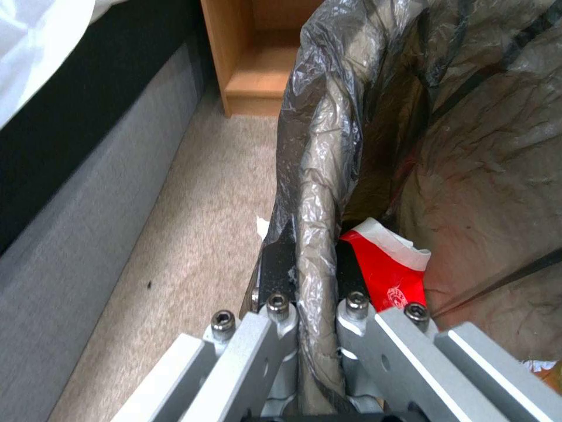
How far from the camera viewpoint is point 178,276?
0.55 meters

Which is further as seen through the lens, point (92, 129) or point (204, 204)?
point (204, 204)

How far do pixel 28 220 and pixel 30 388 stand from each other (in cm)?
18.0

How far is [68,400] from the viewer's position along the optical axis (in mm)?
446

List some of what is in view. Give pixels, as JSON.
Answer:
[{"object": "red-and-white wrapper", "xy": [384, 272]}]

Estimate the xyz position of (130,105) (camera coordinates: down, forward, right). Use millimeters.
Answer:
(-151, 536, -282)

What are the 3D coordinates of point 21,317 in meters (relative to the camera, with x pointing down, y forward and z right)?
(0.106, 0.381, -0.347)

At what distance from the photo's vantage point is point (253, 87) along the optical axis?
30.13 inches

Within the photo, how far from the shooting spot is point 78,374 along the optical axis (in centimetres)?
46.5

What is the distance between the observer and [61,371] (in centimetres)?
44.6

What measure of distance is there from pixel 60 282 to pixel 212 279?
23.2cm

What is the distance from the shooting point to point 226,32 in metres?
0.74

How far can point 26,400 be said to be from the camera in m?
0.40

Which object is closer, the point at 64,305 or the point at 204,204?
the point at 64,305

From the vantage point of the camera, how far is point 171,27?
0.63 m

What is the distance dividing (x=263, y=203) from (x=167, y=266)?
21.7 centimetres

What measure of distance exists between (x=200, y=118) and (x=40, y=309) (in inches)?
19.73
